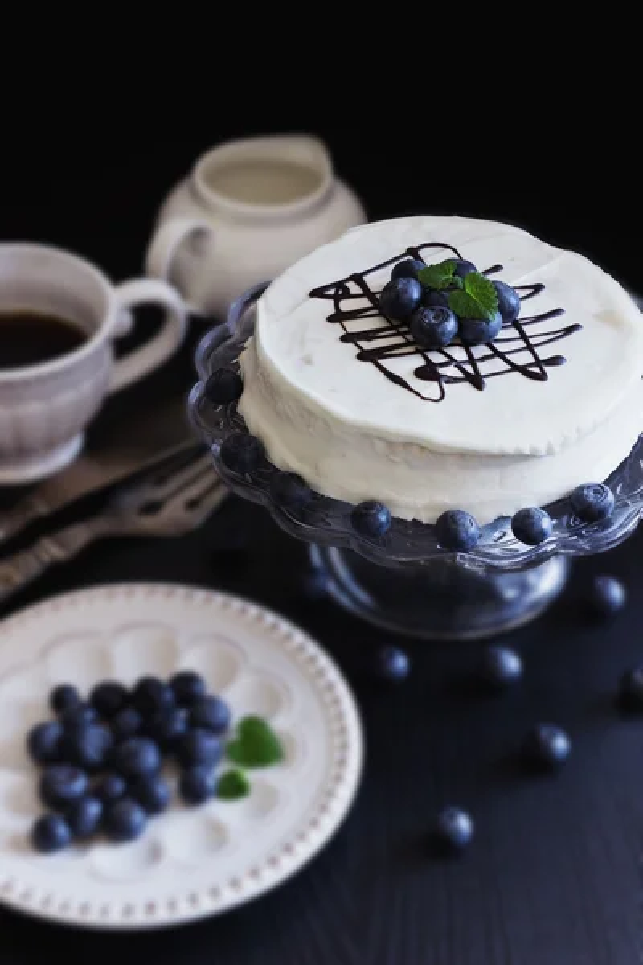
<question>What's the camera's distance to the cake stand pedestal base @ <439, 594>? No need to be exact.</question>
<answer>roughly 94 cm</answer>
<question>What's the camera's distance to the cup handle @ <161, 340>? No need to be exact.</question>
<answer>roughly 100 cm</answer>
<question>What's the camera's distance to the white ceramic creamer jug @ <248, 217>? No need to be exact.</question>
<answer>roughly 101 cm</answer>
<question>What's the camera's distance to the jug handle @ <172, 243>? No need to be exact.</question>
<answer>roughly 100 cm</answer>
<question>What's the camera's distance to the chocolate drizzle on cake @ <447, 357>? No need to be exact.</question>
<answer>roughly 82 cm</answer>
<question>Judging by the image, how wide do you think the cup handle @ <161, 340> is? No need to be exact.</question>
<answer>roughly 3 cm</answer>
